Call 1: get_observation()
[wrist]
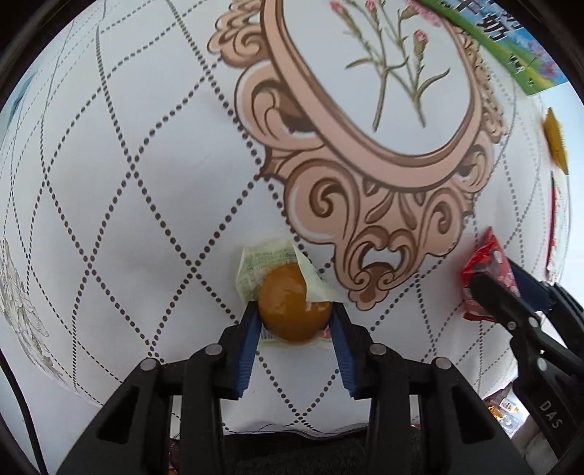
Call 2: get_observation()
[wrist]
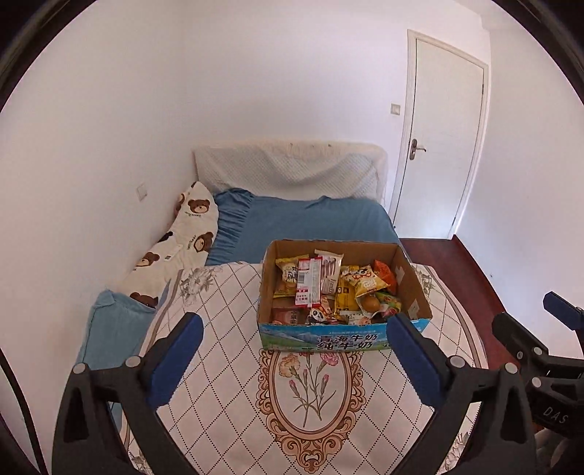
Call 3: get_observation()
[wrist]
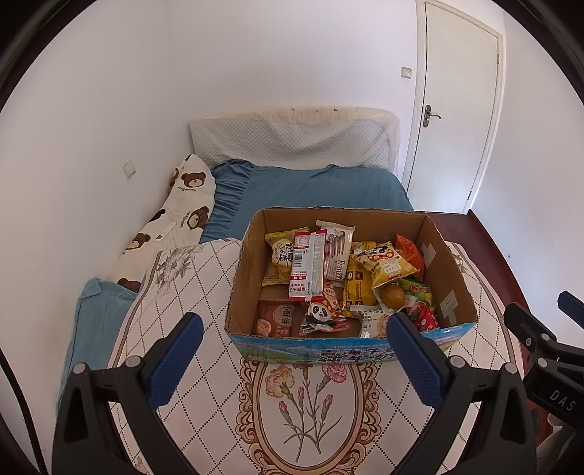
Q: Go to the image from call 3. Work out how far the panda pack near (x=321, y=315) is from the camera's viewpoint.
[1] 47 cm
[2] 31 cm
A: [2] 31 cm
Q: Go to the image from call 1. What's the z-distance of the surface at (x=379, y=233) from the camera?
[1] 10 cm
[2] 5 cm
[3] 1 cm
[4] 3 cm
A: [1] 10 cm
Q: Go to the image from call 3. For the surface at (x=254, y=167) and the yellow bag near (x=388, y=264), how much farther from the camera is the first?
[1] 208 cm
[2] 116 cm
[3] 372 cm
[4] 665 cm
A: [2] 116 cm
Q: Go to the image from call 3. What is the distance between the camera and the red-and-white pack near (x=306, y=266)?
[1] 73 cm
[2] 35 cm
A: [2] 35 cm
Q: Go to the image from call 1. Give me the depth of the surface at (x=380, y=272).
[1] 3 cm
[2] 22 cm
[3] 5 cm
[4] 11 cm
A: [4] 11 cm
